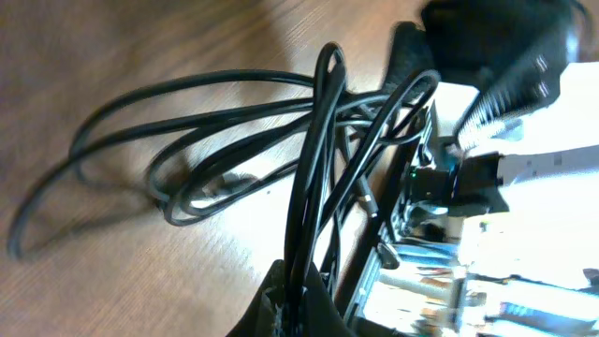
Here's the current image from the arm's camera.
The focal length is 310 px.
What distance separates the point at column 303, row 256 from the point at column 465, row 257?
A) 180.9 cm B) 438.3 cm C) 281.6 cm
A
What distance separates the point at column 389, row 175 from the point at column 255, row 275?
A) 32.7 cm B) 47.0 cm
A
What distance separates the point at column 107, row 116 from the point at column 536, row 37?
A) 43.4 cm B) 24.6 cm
B
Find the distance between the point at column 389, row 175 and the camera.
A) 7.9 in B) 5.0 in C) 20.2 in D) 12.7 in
C
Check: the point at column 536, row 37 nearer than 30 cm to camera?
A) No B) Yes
B
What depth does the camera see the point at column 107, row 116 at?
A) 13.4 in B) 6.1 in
B
